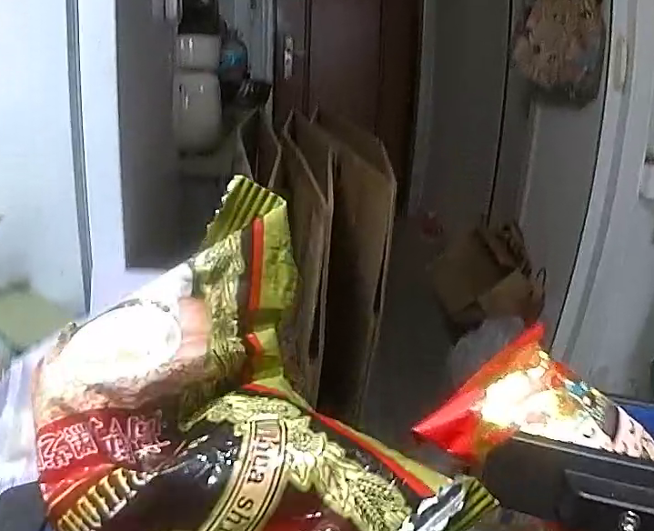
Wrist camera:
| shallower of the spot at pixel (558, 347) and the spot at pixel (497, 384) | The spot at pixel (497, 384) |
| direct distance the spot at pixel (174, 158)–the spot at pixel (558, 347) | 1.210 m |
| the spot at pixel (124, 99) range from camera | 0.580 m |
